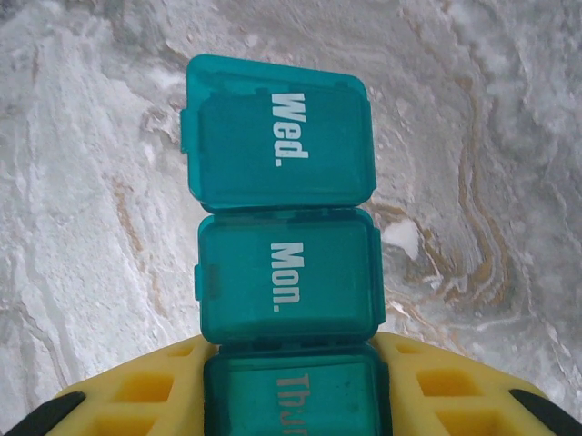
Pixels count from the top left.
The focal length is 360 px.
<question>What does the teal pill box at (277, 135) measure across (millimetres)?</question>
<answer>Around 41 millimetres</answer>
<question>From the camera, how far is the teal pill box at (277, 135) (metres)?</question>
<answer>Around 0.076 metres</answer>
